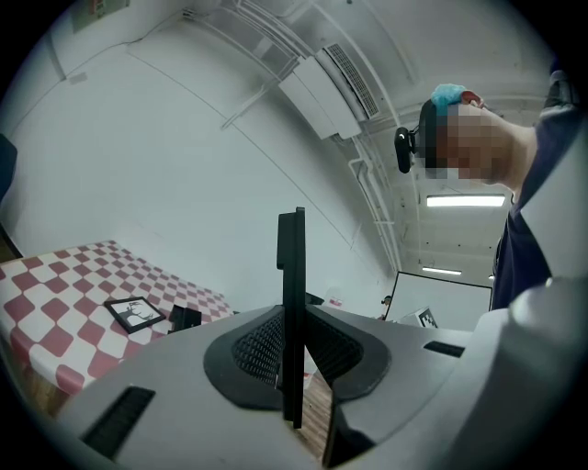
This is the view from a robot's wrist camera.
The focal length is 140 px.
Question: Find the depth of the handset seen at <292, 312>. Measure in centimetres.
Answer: 10.4 cm

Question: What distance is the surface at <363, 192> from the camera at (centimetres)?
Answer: 193.7 cm

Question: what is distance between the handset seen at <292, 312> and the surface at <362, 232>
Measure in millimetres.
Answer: 2993 mm

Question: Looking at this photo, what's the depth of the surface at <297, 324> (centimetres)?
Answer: 10.1 cm

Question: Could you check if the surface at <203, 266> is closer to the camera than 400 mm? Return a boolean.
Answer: false

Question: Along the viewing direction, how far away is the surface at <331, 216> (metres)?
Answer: 2.016 m

